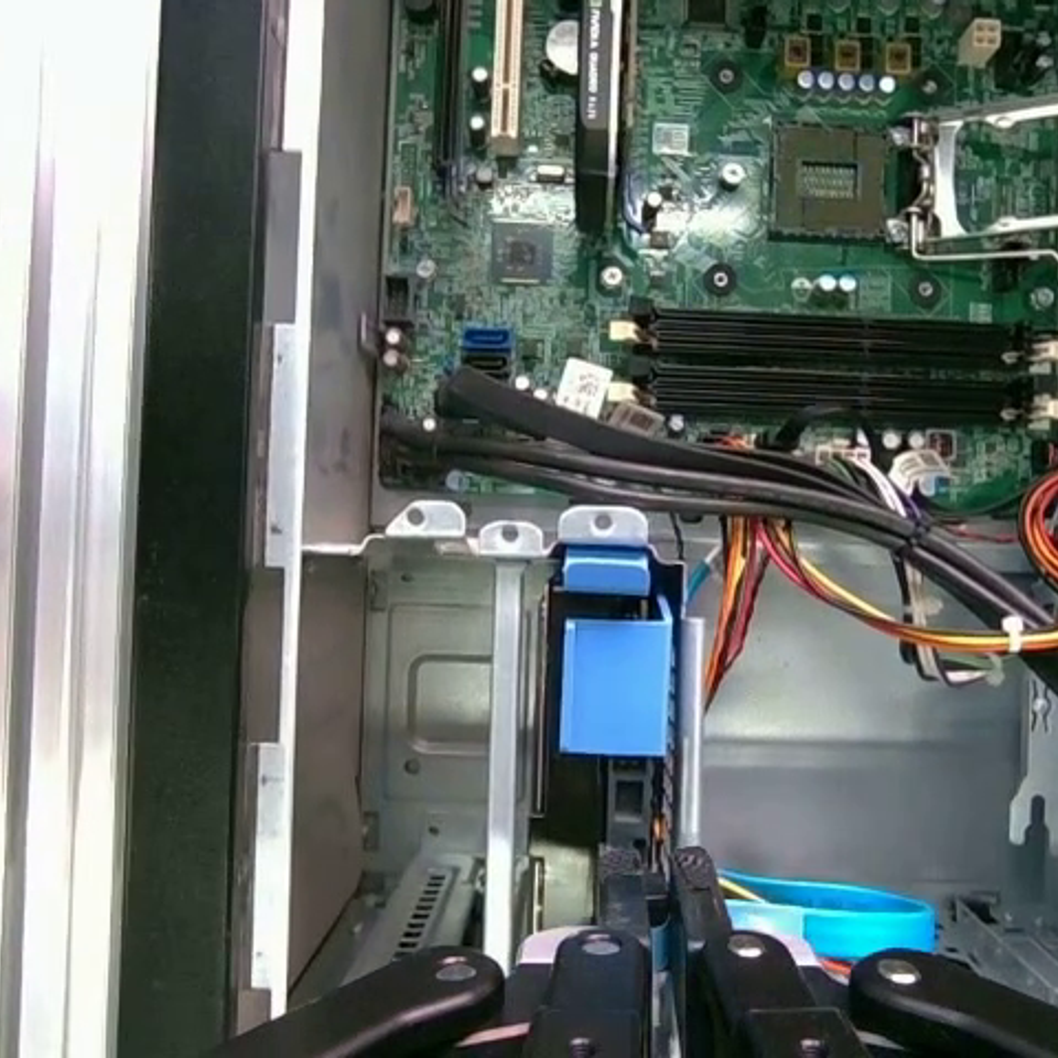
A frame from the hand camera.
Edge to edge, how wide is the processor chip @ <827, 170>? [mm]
41 mm
